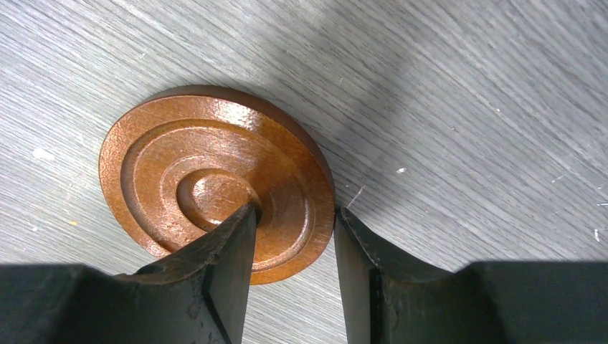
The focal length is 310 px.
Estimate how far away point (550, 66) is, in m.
0.10
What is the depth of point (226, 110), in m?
0.12
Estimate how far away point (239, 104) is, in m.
0.12
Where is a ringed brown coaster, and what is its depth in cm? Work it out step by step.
Position in the image: (208, 152)
Edges: (101, 147), (334, 211)
Apparent size = √((334 - 101)² + (211 - 147)²) = 242 px
Real size ≈ 10.7 cm
Distance from the camera = focal length · real size / apparent size = 310 · 10.7 / 242 = 13.7 cm
